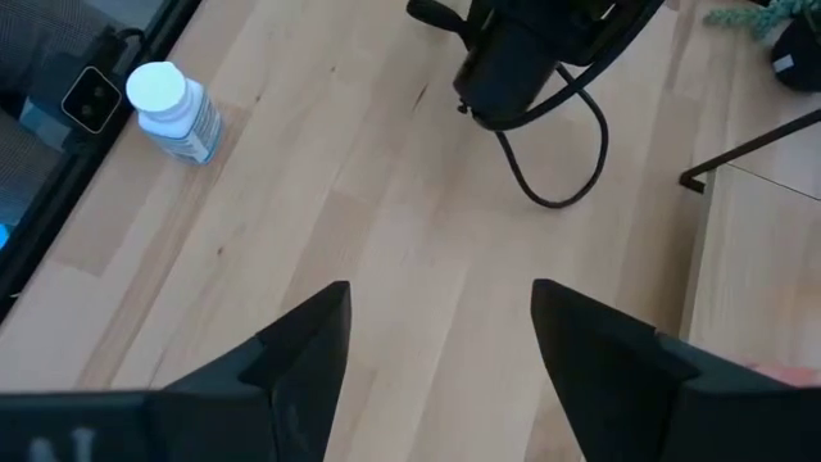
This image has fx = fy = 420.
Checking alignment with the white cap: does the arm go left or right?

left

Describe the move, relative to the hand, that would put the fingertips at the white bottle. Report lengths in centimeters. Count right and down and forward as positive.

-18.1, -2.5, +22.1

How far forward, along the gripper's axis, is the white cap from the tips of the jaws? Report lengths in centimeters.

21.8

